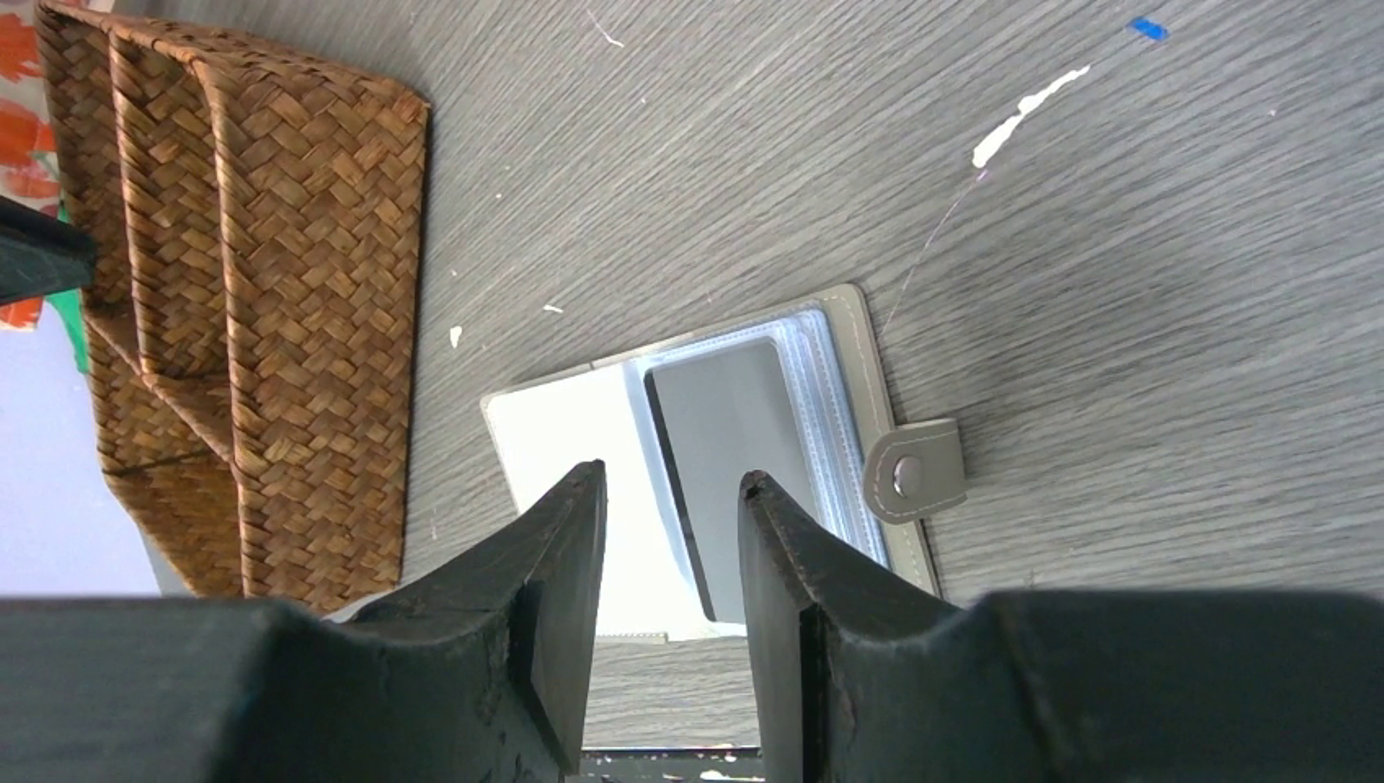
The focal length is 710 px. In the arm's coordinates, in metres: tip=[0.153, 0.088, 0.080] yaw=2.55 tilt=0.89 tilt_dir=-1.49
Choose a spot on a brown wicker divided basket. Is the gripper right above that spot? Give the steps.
Brown wicker divided basket: pixel (242, 147)
Where the gripper would land: (813, 422)
Gap right in the image ≈ -0.181 m
Gap up in the image ≈ 0.082 m
Image right, in the arm's axes = (cos(yaw), sin(yaw)) = (cos(2.55), sin(2.55)) = (-0.830, 0.558)
Image up, in the arm's axes = (-sin(yaw), cos(yaw)) = (-0.558, -0.830)
Move = gap right × image right + gap up × image up = -0.181 × (-0.830, 0.558) + 0.082 × (-0.558, -0.830) = (0.104, -0.169) m
Target = tip + move = (0.153, 0.088) + (0.104, -0.169) = (0.257, -0.081) m
Distance to move = √(0.104² + (-0.169)²) = 0.198 m
Lined up (within 0.02 m)? 0.198 ≥ 0.02, so no
